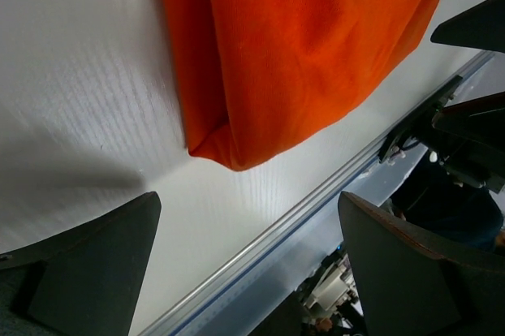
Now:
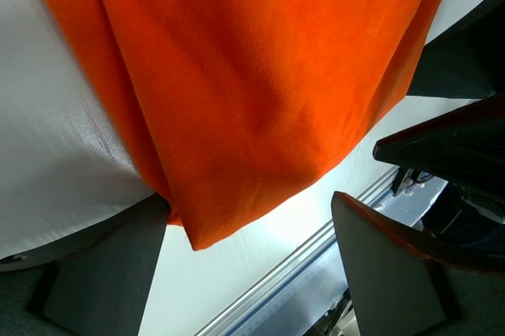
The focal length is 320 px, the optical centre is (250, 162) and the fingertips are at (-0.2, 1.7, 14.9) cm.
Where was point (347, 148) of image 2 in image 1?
[370, 87]
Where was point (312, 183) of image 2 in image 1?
[339, 118]
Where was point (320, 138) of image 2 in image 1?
[356, 68]
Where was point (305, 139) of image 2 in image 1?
[345, 65]
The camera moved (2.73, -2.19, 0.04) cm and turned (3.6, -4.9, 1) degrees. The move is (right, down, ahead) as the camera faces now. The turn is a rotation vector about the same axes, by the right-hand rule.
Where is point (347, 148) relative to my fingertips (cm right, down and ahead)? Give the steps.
Match in image 1: (370, 87)
Lens distortion: small
With the camera's turn undone = (370, 87) rotated by (-3.6, 4.9, -1) degrees = (399, 103)
Parallax in x = 399 - 347 = 52 px
Pixels from centre = 399 - 250 = 149 px
Depth = (focal length * move right - pixels from centre * move ahead) / parallax = (320 * 2.73 - 149 * 0.04) / 52 = (873.6 - 5.96) / 52 = 867.64 / 52 = 16.7 cm
Right of the camera = (x - centre x) * depth / focal length = (347 - 250) * 16.7 / 320 = 5.1 cm
Down from the camera = (y - centre y) * depth / focal length = (148 - 162) * 16.7 / 320 = -0.7 cm
From the fingertips = (right, down, depth) - fingertips = (5.1, -0.7, 16.7) - (-0.2, 1.7, 14.9) = (5.3, -2.4, 1.8) cm
Between the fingers? no
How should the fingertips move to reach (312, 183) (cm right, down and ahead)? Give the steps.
Match in image 1: (339, 118)
Lens distortion: small
With the camera's turn undone = (339, 118) rotated by (-3.6, 4.9, -1) degrees = (368, 136)
Parallax in x = 368 - 312 = 56 px
Pixels from centre = 368 - 250 = 118 px
Depth = (focal length * move right - pixels from centre * move ahead) / parallax = (320 * 2.73 - 118 * 0.04) / 56 = (873.6 - 4.72) / 56 = 868.88 / 56 = 15.5 cm
Right of the camera = (x - centre x) * depth / focal length = (312 - 250) * 15.5 / 320 = 3.0 cm
Down from the camera = (y - centre y) * depth / focal length = (183 - 162) * 15.5 / 320 = 1.0 cm
From the fingertips = (right, down, depth) - fingertips = (3.0, 1.0, 15.5) - (-0.2, 1.7, 14.9) = (3.2, -0.7, 0.6) cm
Between the fingers? maybe
